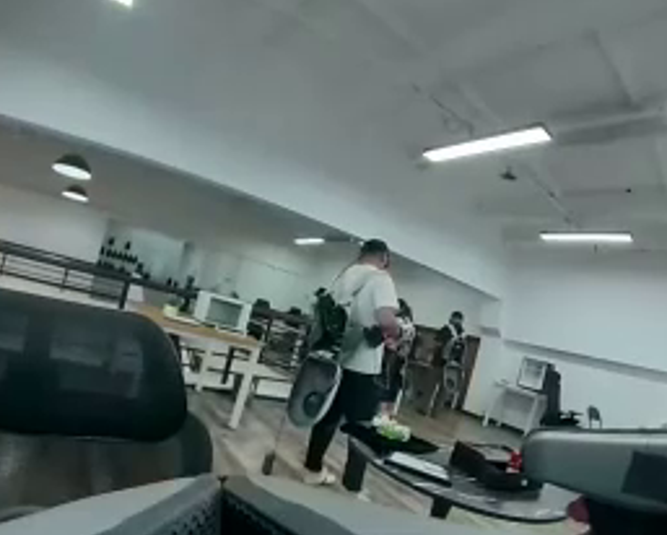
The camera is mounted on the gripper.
Q1. In this picture, how far from the camera is pixel (x=380, y=481)? No need to be exact.
A1. Maybe 2.8 meters.

Q2. Let me know the depth of pixel (x=325, y=468). No need to be exact.
A2. 2.6 meters or so.

Q3. Can you tell me which is farther away, pixel (x=9, y=422) or pixel (x=478, y=110)?
A3. Pixel (x=478, y=110) is deeper.

Q4. What's the range from the camera to pixel (x=242, y=172)? No need to be exact.
A4. Maybe 4.0 meters.

Q5. From the camera, how far is pixel (x=328, y=68)? No need to be exact.
A5. Maybe 3.8 meters.

Q6. depth from camera for pixel (x=437, y=289)
No need to be exact.
A6. Looks like 6.2 meters.

